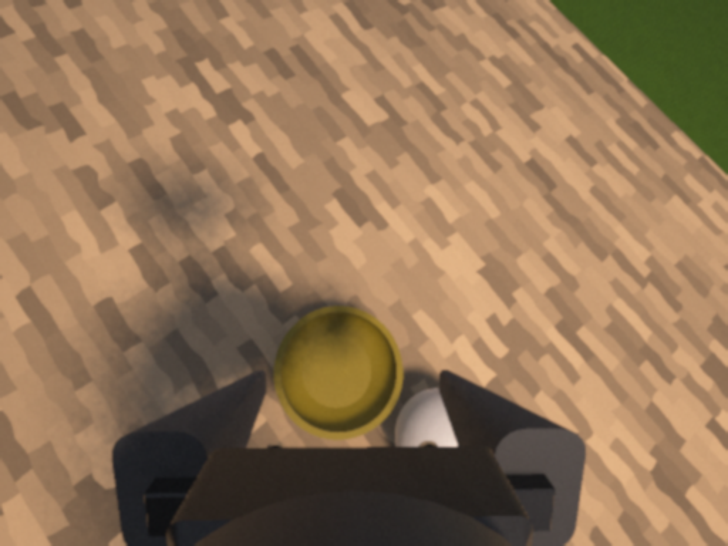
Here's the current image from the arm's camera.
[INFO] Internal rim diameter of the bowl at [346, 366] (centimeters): 7.4
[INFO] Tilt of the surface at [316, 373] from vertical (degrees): 90
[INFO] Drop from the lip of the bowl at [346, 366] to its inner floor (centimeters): 1.8
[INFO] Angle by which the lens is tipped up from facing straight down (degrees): 20
